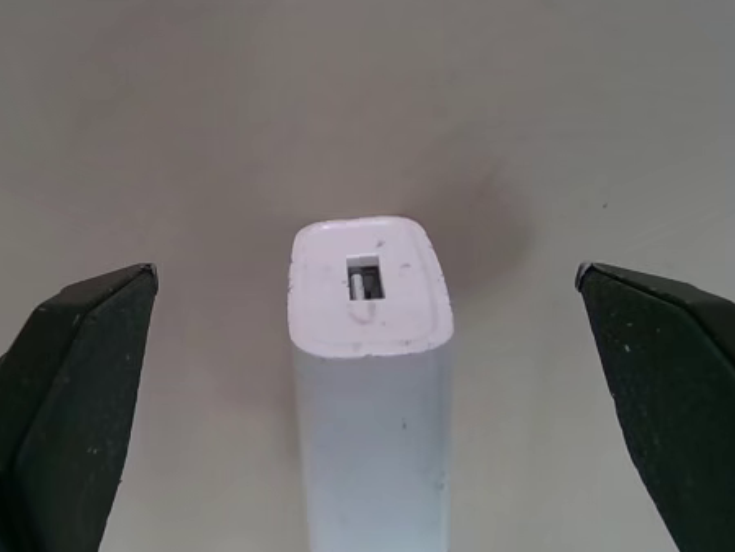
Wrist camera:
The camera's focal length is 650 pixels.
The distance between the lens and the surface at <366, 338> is 9.2 cm.
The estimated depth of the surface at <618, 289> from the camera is 9.6 cm.
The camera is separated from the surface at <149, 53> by 9.9 cm.
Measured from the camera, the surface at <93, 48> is 9.8 cm away.
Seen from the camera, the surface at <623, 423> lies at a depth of 9.7 cm.
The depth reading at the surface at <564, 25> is 10.4 cm.
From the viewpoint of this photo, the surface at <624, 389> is 9.5 cm away.
